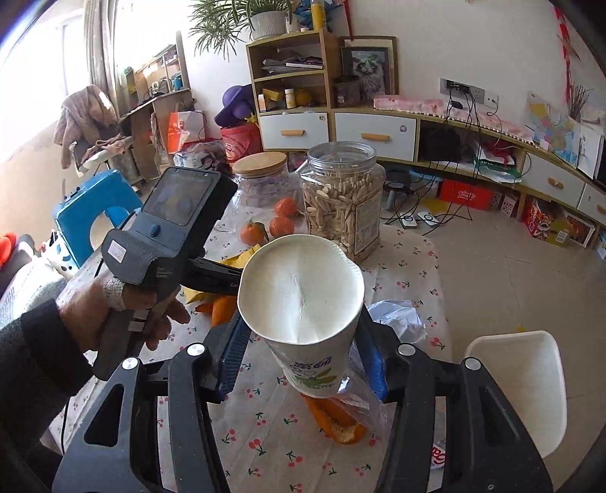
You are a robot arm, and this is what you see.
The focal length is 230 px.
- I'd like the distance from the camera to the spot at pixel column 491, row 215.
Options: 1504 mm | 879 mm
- 879 mm
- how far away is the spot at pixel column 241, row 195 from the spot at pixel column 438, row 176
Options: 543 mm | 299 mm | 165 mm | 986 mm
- 986 mm
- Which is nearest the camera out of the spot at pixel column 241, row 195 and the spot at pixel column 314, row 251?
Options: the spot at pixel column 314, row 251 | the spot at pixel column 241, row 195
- the spot at pixel column 314, row 251
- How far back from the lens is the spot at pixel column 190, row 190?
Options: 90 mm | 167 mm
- 167 mm
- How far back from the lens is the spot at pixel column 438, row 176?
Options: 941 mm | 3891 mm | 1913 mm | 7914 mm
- 941 mm
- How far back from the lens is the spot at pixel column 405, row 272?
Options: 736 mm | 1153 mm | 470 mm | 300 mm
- 300 mm
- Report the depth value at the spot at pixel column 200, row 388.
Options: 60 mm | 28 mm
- 60 mm
